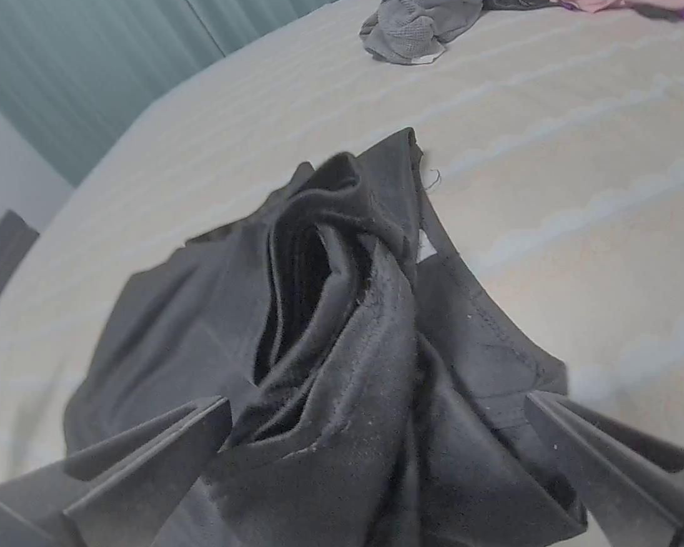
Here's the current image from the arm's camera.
- point x=551, y=122 behind point x=556, y=381 (depth): 72 mm
- point x=470, y=215 farther than point x=581, y=293 by: 51 mm
- 3D dist point x=581, y=293 to point x=556, y=381: 42 mm
- 3D dist point x=470, y=215 to point x=551, y=196: 47 mm
